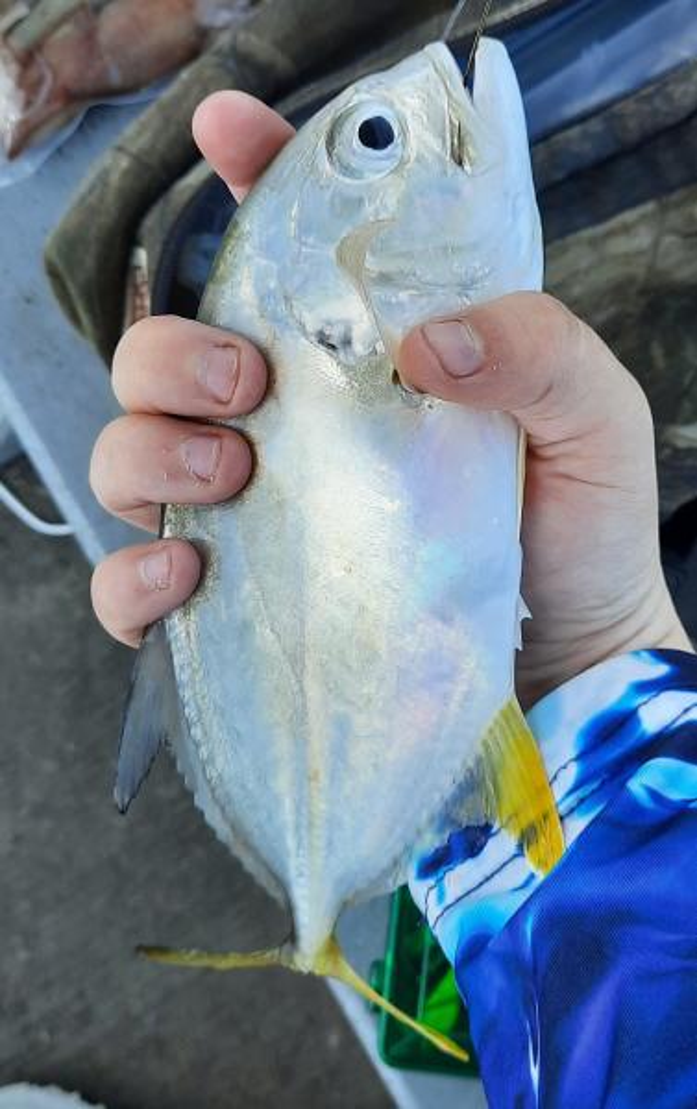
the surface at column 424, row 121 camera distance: 26.1 cm
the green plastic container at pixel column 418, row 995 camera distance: 41.9 cm
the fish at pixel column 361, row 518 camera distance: 27.0 cm
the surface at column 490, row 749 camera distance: 28.0 cm
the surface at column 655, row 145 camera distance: 36.9 cm
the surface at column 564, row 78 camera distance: 37.5 cm
